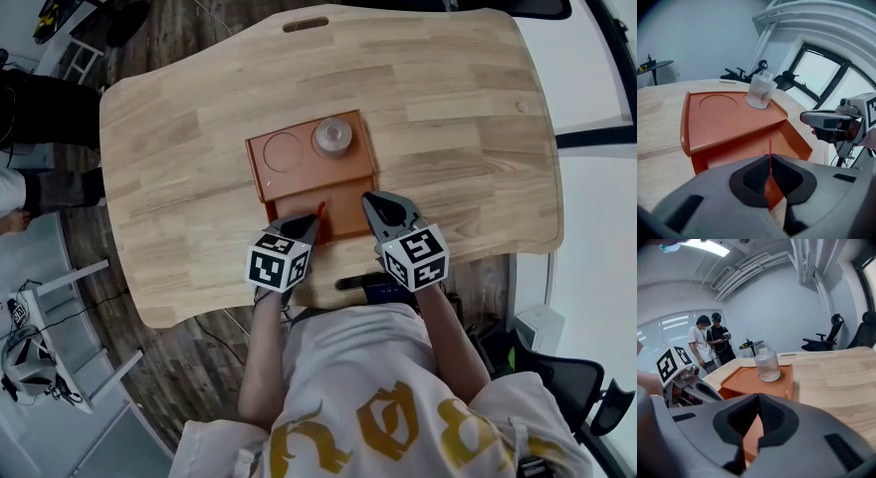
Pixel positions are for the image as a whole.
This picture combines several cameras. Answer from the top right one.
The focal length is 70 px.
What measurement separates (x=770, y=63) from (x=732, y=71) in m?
0.808

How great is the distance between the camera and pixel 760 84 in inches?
5.77

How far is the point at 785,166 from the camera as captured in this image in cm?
7.0

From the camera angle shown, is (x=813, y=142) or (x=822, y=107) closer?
(x=813, y=142)

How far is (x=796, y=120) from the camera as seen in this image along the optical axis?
37.2 centimetres

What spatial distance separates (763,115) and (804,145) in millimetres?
151

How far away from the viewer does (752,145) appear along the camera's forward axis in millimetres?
173

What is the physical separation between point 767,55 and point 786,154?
1.894 m

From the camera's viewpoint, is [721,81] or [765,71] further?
[721,81]

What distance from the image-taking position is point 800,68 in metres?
1.063

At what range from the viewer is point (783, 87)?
953 mm

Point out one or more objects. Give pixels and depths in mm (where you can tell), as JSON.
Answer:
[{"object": "clear bottle", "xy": [760, 92]}, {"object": "orange box", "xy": [723, 119], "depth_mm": 123}]

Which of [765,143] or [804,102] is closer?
[765,143]

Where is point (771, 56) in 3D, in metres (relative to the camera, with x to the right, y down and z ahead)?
(0.274, -1.354, 1.182)

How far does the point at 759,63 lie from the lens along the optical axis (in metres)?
1.044

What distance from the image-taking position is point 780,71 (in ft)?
3.831

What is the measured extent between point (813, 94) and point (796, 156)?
1.278 m

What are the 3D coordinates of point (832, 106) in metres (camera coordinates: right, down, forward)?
(1.242, -0.229, 0.765)
